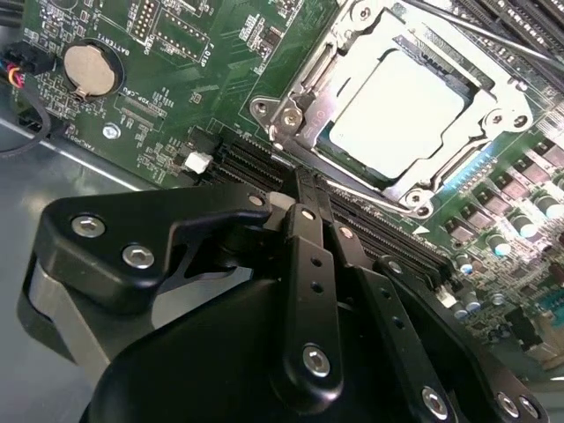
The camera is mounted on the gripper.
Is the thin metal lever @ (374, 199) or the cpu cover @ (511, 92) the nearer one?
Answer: the cpu cover
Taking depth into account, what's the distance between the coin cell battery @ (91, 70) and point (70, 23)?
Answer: approx 0.7 inches
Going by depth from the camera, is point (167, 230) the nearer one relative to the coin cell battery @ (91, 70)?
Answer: yes
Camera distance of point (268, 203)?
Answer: Estimated at 4.5 inches.
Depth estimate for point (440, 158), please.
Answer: Close to 6.0 inches.
